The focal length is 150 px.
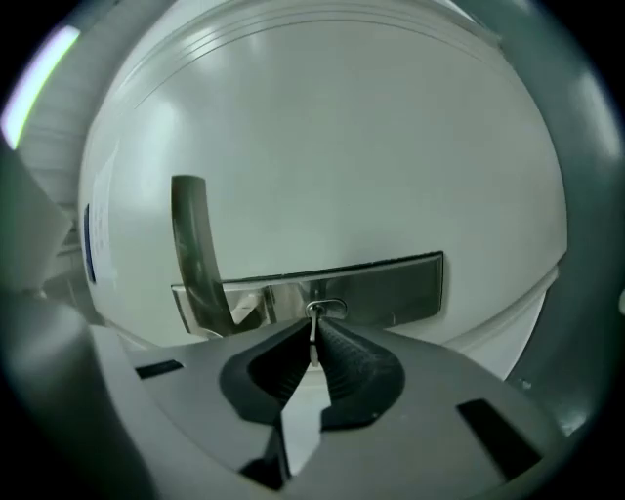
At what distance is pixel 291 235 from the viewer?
0.137 metres

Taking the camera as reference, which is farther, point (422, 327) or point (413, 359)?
point (422, 327)

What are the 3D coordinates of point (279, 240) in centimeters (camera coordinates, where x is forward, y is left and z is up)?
(13.9, 3.2, 0.6)

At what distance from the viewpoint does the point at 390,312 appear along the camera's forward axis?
0.139 metres

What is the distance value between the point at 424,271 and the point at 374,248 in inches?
2.57

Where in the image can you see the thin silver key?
(313,322)

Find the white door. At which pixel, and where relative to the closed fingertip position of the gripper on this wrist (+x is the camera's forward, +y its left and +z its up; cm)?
[322,146], offset (1.8, -1.6, 14.8)

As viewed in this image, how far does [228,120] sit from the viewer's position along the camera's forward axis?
0.123 metres

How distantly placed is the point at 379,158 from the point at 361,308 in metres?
0.148

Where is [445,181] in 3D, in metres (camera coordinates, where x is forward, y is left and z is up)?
(0.120, -0.142, 0.071)

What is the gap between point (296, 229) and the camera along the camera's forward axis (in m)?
0.136

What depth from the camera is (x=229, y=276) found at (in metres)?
0.145

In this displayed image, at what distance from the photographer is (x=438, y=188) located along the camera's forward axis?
0.122m

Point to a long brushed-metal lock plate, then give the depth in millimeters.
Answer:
(391, 285), 137 millimeters

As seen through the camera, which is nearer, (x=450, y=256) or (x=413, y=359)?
(x=413, y=359)

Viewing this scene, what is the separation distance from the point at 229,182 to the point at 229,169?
14 millimetres

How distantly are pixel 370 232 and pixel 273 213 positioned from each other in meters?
0.093

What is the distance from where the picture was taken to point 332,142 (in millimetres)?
124

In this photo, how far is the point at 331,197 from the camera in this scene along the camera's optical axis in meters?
0.131
